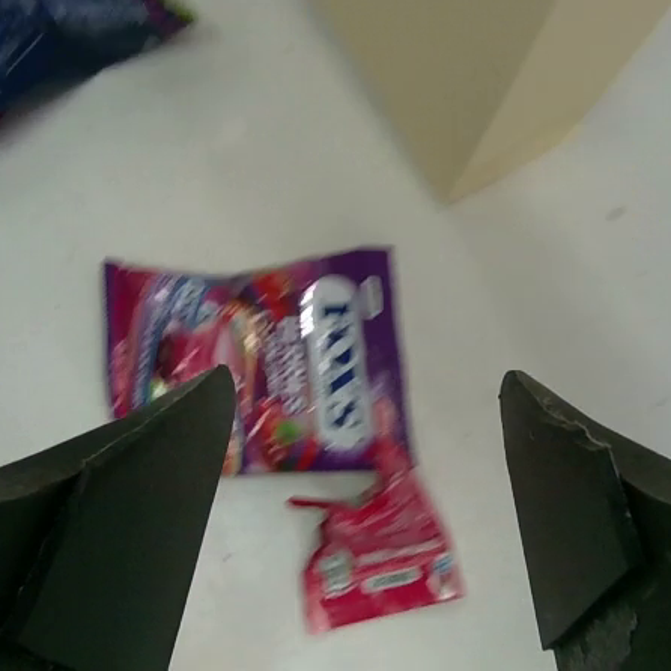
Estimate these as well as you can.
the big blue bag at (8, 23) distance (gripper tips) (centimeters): 33.3
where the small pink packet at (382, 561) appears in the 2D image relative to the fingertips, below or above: below
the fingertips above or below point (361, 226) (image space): below
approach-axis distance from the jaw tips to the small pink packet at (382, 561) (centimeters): 1.9
